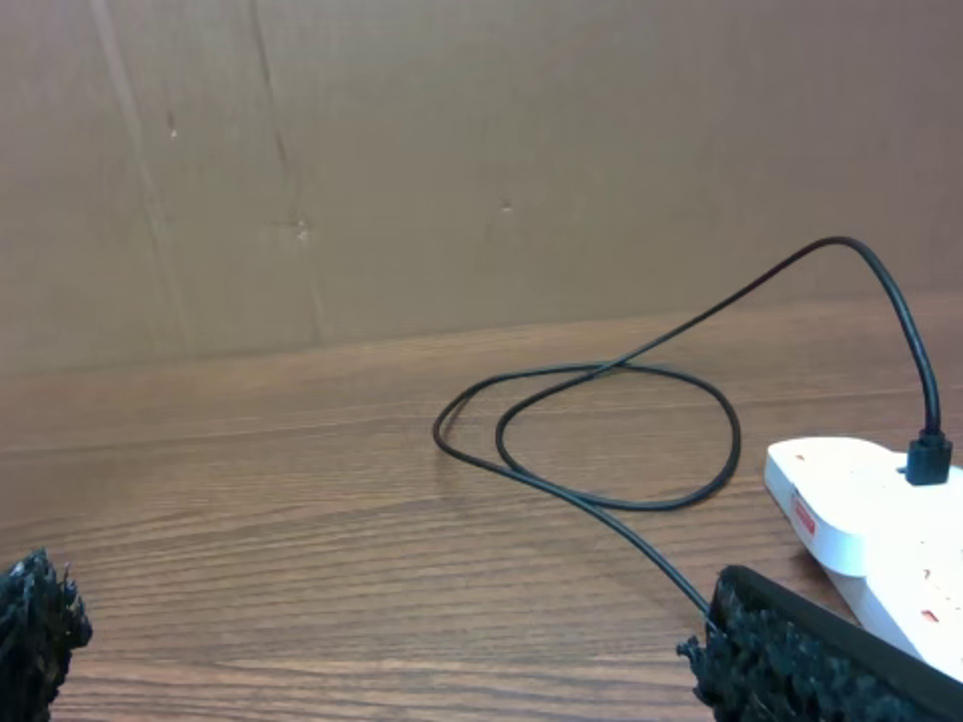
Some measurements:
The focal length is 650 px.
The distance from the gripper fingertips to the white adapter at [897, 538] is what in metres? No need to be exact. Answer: 0.27 metres
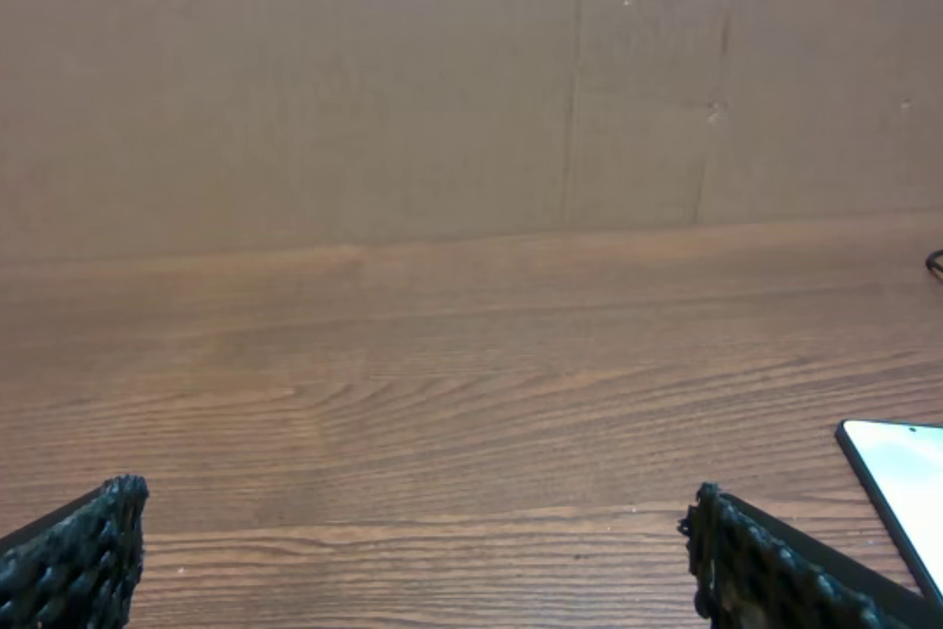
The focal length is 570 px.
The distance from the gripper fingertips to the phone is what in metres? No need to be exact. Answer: 0.34 metres
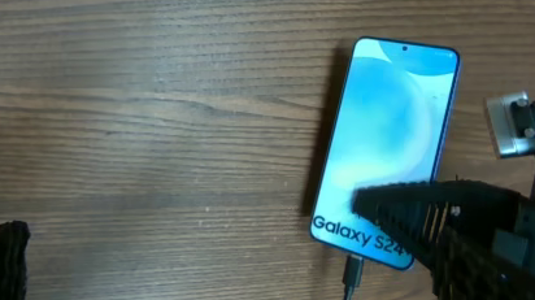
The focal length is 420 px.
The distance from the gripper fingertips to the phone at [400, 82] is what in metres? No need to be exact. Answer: 0.24 metres
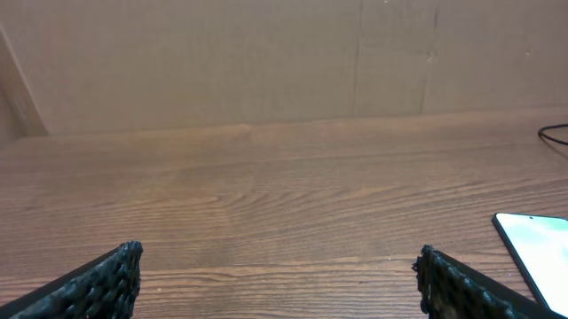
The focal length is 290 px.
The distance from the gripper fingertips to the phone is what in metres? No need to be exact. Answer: 0.34 metres
